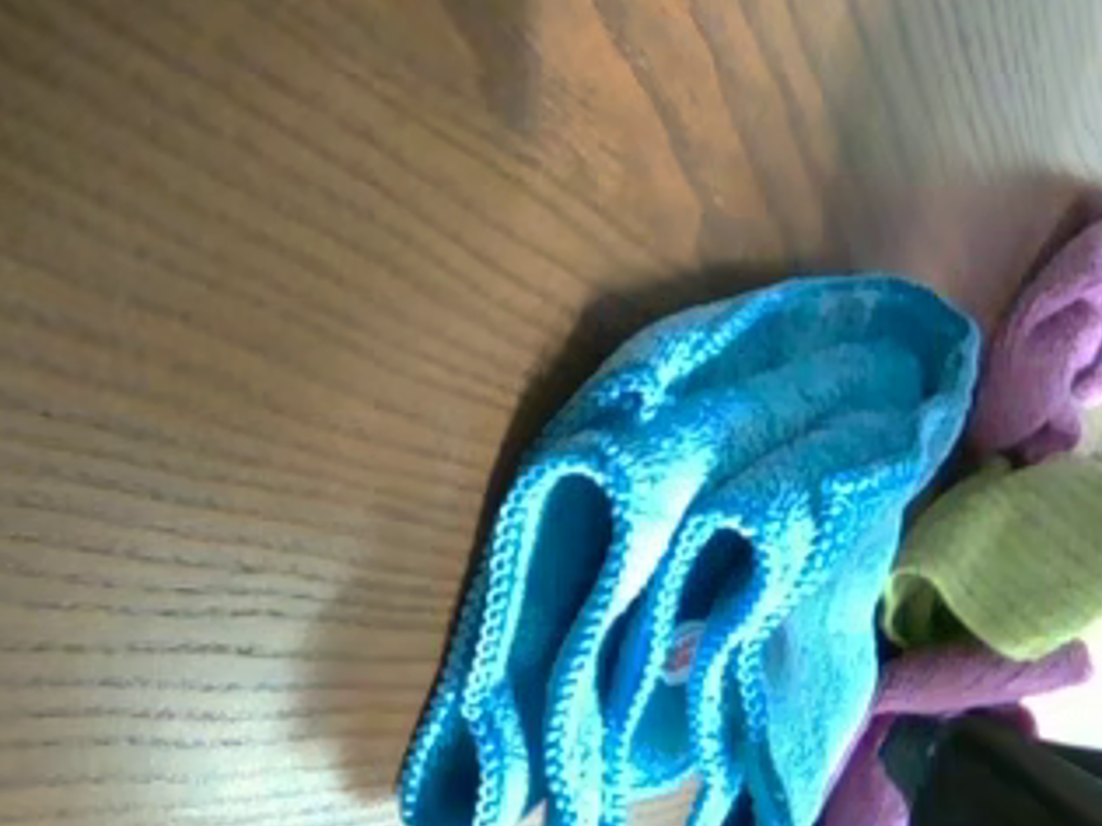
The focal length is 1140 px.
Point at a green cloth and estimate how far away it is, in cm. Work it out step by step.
Location: (1030, 547)
Endpoints: (1021, 470), (1021, 659)
Span in pixels = 659 - 470 = 189 px
Physical span ~ 7.5 cm
Distance = focal length * physical span / span in pixels = 1140 * 7.5 / 189 = 45.2 cm
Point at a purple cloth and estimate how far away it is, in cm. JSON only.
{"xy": [946, 680], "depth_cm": 46.4}
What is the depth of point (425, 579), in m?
0.19
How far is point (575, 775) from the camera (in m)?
0.20
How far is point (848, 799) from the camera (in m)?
0.49
